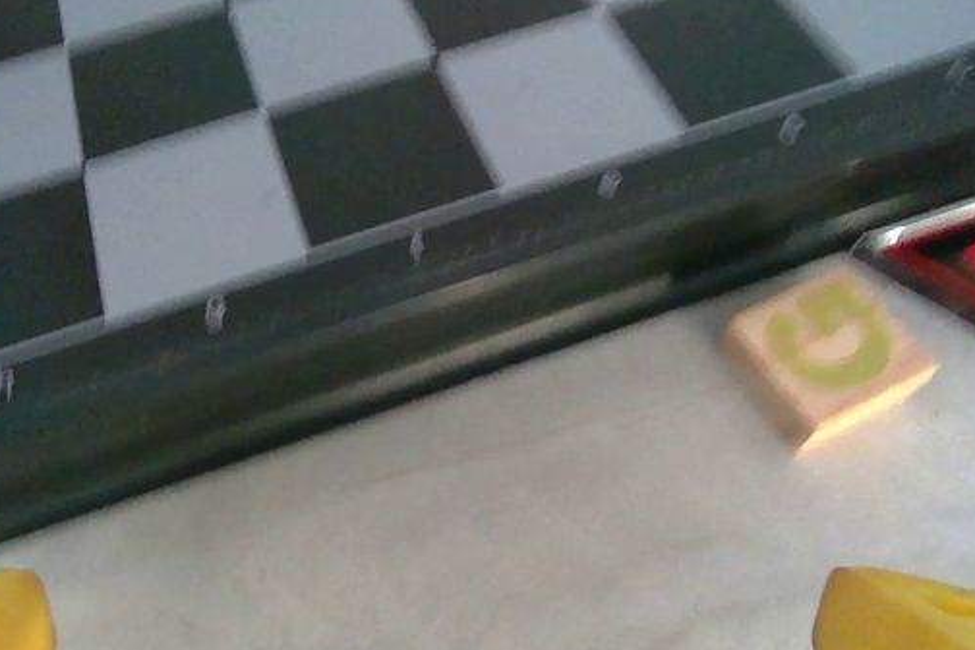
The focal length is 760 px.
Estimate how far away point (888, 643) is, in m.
0.08
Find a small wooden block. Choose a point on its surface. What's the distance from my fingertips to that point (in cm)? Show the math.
Where the fingertips would meet: at (432, 615), depth ≈ 9.3 cm
Small wooden block: at (827, 358), depth ≈ 15.6 cm
Forward = object depth - fingertip depth = 15.6 - 9.3 = 6.3 cm
Right of the fingertips ≈ 8.2 cm
Down from the fingertips ≈ -2.9 cm
Straight-line distance = √(forward² + right² + down²) = √(6.3² + 8.2² + (-2.9)²) = 10.7 cm
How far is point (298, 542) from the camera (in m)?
0.16
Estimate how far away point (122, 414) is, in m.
0.14
